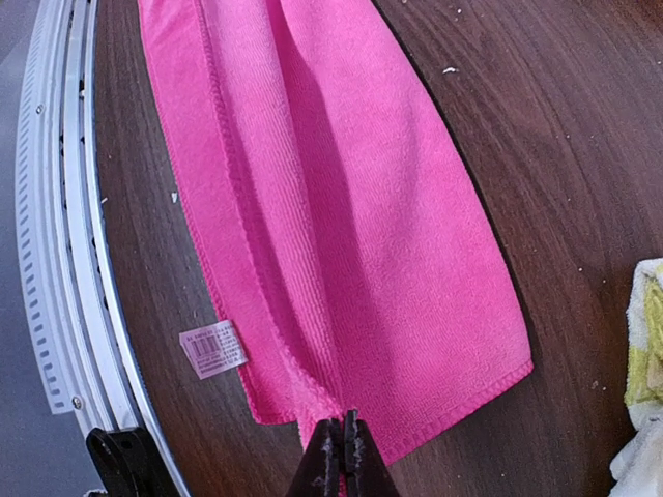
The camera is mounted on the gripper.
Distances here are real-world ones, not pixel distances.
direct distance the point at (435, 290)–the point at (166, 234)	158 mm
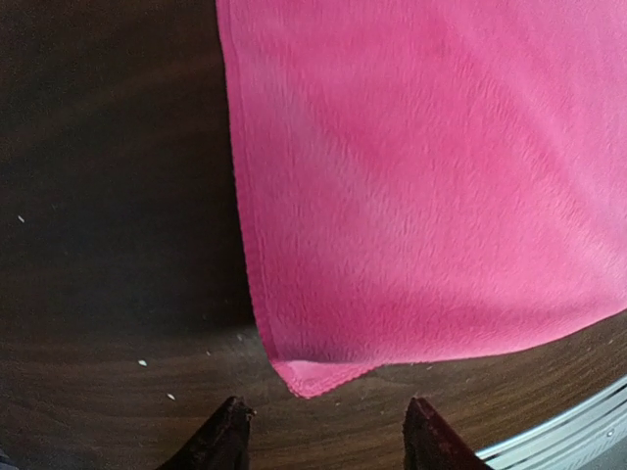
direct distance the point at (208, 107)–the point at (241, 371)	108 mm
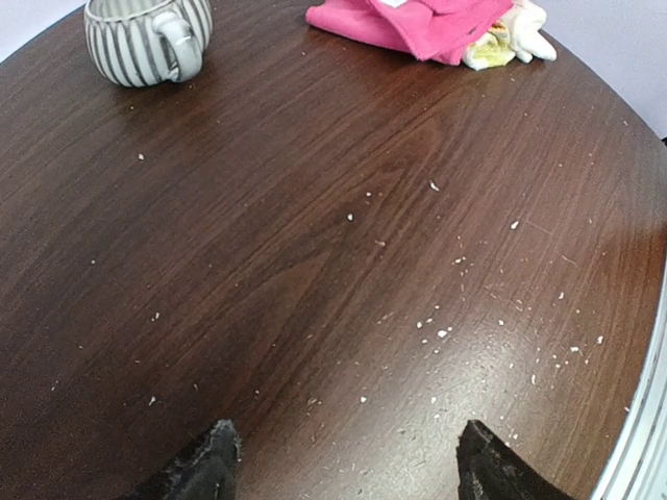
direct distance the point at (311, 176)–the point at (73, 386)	199 mm
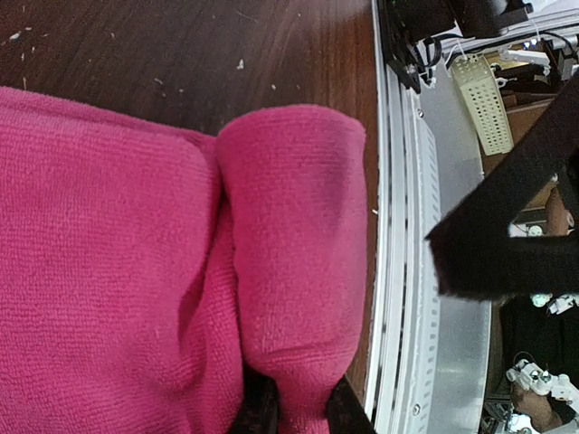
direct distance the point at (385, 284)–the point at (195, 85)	159 mm
